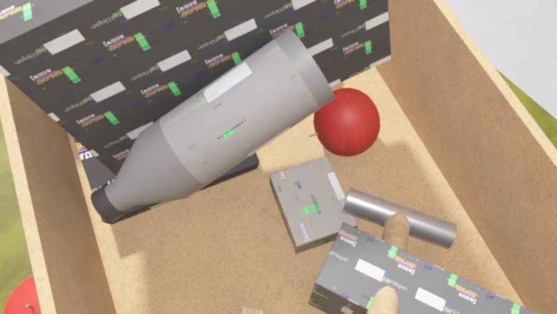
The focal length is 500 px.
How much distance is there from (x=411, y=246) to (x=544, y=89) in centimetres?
124.1

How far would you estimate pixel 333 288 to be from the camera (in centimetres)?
41.2

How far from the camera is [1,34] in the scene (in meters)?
0.330

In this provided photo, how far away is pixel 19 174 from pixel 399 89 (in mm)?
413

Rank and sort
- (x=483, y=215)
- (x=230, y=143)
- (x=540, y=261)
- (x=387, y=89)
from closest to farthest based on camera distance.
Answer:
(x=230, y=143), (x=540, y=261), (x=483, y=215), (x=387, y=89)

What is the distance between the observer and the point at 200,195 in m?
0.554

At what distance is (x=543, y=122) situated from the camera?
0.601m

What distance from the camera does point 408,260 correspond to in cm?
42.3

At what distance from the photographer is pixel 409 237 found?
1.752ft

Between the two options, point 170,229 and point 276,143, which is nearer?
point 170,229

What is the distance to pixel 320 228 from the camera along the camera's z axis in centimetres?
50.7

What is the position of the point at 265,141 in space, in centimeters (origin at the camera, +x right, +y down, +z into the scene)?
(-1.1, -1.2, 39.4)

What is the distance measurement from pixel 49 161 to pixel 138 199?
0.124 metres

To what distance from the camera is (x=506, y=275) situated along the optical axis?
0.515 m

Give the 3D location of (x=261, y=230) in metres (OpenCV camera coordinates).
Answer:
(-0.018, 0.080, 0.537)

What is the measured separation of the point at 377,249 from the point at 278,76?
6.83 inches

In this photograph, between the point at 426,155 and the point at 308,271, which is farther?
the point at 426,155

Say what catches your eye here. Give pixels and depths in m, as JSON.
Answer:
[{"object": "box", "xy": [310, 204], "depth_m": 0.519}, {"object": "bottle", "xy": [218, 127], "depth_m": 0.374}, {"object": "hammer", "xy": [397, 233], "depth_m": 0.464}]
